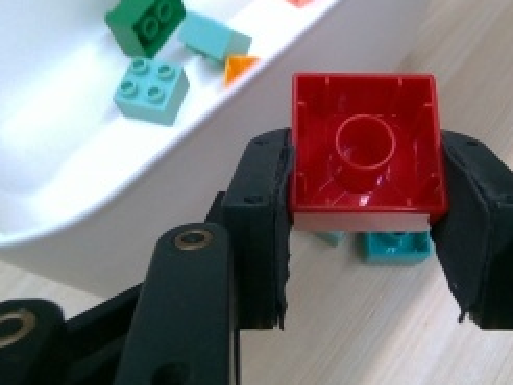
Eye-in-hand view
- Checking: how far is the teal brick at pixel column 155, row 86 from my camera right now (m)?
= 0.256
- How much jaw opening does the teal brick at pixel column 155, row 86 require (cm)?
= 3.4
